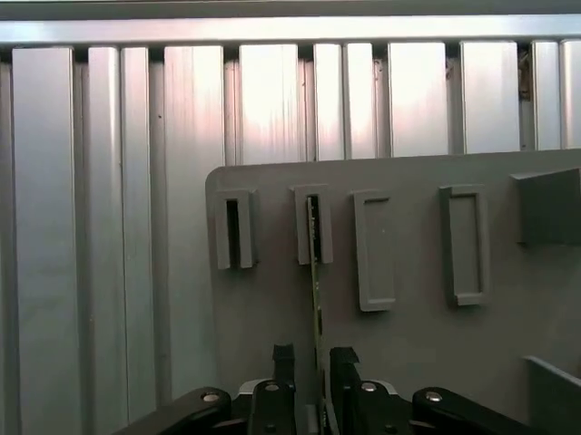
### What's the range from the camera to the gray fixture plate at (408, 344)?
18.3 centimeters

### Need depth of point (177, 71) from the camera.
18.9 centimeters

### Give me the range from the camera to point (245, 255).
16.0 centimeters

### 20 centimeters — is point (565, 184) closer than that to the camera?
Yes

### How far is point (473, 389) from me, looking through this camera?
18.4 centimeters

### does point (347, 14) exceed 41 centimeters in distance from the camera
No

